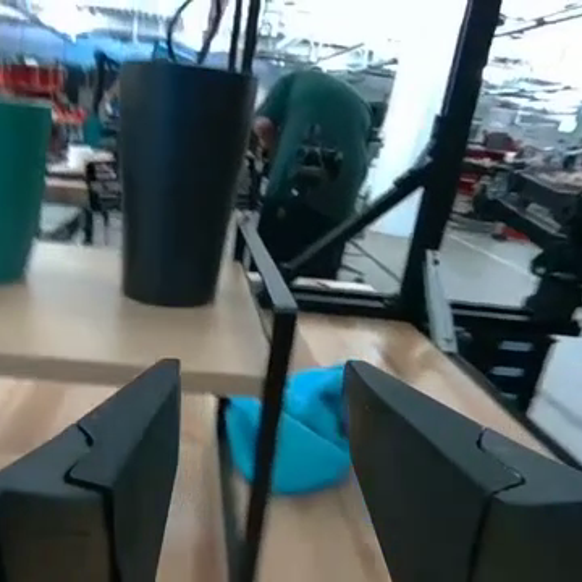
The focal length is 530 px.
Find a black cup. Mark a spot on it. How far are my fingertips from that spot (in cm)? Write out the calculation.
Where the fingertips would meet: pixel (271, 387), depth ~ 11.0 cm
Black cup: pixel (185, 102), depth ~ 25.5 cm
Ahead = object depth - fingertip depth = 25.5 - 11.0 = 14.5 cm
Right of the fingertips ~ -2.9 cm
Down from the fingertips ~ -11.3 cm
Distance = sqrt(ahead**2 + right**2 + down**2) = sqrt(14.5**2 + (-2.9)**2 + (-11.3)**2) = 18.6 cm
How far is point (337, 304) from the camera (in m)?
0.781
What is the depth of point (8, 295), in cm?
28.7
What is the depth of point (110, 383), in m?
0.229
